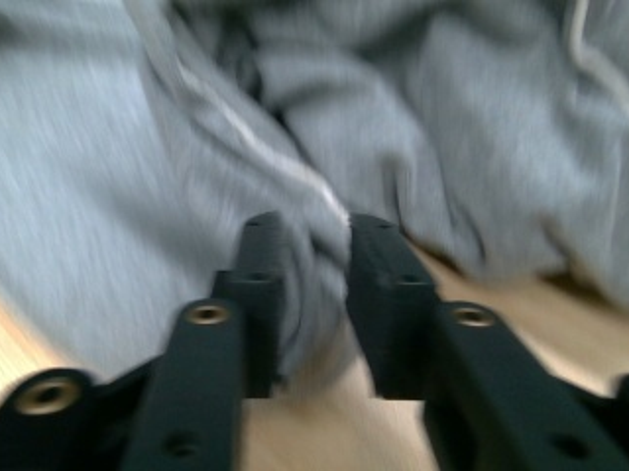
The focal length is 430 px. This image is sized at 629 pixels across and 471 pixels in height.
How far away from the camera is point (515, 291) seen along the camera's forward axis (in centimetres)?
15.4

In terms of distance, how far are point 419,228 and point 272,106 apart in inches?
3.03

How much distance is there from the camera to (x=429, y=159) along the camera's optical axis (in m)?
0.168

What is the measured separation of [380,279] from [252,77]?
0.129 meters

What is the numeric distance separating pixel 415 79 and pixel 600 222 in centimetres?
8.6

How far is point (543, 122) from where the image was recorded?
0.161m

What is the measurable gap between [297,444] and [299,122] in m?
0.118

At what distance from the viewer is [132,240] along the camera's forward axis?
0.481 feet

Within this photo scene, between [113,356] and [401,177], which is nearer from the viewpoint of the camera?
[113,356]

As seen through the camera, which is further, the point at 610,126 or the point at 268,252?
the point at 610,126

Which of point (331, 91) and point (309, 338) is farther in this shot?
point (331, 91)

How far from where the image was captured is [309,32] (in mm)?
180

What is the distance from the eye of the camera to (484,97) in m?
0.167

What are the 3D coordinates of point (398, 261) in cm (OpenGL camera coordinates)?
(1.6, -0.5, -8.6)

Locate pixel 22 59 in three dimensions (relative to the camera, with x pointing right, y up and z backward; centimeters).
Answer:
(-13.0, 7.9, -17.9)

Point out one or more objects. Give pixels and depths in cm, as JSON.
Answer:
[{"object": "garment", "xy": [474, 116], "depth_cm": 16.6}]

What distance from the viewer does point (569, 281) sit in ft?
0.517

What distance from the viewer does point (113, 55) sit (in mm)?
189
